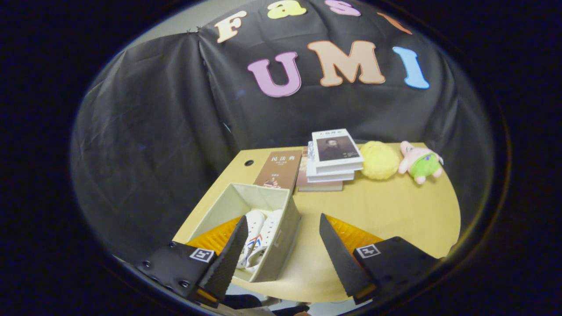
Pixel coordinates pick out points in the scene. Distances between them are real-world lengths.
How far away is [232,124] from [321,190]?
0.786m

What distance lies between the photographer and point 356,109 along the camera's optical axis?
2.200 feet

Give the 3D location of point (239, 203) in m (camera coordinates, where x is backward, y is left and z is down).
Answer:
(-0.441, 0.145, 0.149)

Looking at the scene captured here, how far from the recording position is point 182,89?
0.625 meters

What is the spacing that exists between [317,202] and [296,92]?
678 mm

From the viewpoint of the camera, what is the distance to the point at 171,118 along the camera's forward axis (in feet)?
1.998

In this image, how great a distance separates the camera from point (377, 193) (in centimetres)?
41.6

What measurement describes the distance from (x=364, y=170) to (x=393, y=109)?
1.596 ft

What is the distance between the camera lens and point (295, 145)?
98.1cm

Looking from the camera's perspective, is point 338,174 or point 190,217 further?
point 190,217

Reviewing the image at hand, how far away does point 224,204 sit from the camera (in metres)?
0.379

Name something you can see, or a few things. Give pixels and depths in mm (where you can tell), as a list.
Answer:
- yellow fluffy ball [378,160]: 427 mm
- brown book [279,169]: 617 mm
- pink plush toy [420,163]
- yellow table [395,210]: 336 mm
- beige fabric storage box [285,228]: 296 mm

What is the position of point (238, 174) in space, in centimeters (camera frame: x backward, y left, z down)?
(-75.5, 24.8, 6.4)

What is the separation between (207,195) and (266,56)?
96.4cm

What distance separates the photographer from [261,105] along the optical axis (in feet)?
2.809

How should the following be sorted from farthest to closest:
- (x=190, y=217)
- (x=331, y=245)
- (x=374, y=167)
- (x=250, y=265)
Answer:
1. (x=190, y=217)
2. (x=374, y=167)
3. (x=250, y=265)
4. (x=331, y=245)

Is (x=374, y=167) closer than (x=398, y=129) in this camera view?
Yes

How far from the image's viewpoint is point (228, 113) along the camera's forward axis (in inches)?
34.93
